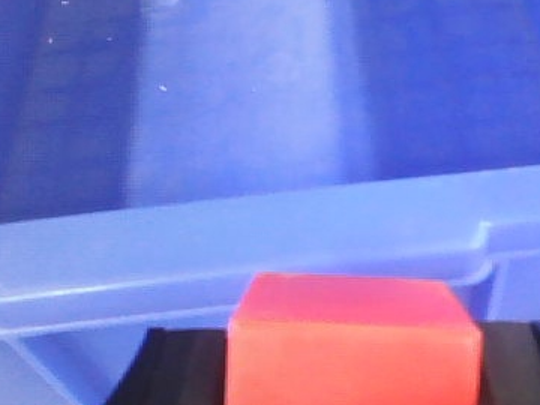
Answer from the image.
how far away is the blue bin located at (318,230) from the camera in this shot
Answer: 17.7 centimeters
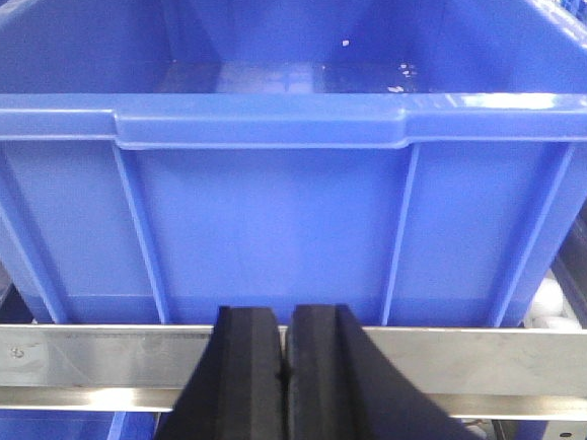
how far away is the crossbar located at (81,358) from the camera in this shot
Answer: 32.9 centimeters
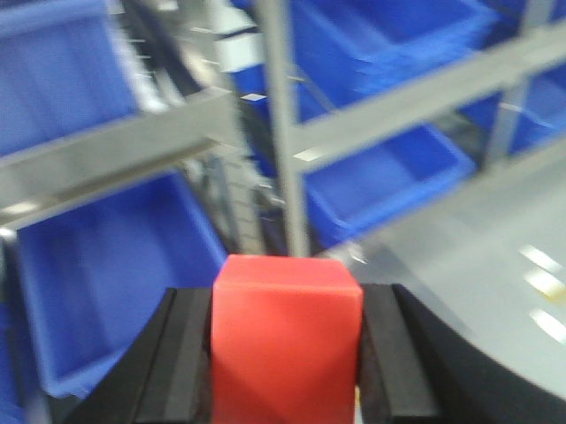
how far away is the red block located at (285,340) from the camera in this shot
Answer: 9.5 centimeters
